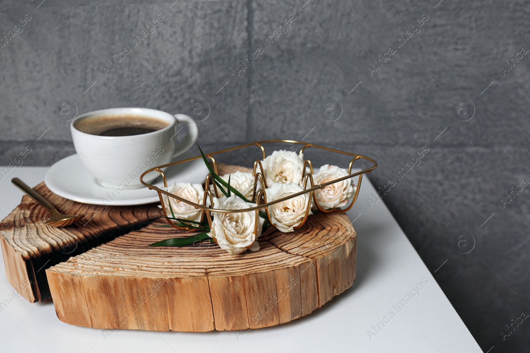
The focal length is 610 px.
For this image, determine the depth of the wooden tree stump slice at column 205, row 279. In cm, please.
about 46.2 centimetres
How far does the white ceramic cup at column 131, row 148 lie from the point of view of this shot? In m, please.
about 0.565 metres
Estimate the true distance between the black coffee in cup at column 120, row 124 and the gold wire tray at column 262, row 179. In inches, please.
about 6.5 inches
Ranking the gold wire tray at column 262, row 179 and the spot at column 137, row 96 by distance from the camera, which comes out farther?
the spot at column 137, row 96
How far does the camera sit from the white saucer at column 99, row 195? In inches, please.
about 22.7 inches
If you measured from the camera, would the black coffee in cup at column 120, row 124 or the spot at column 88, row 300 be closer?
the spot at column 88, row 300
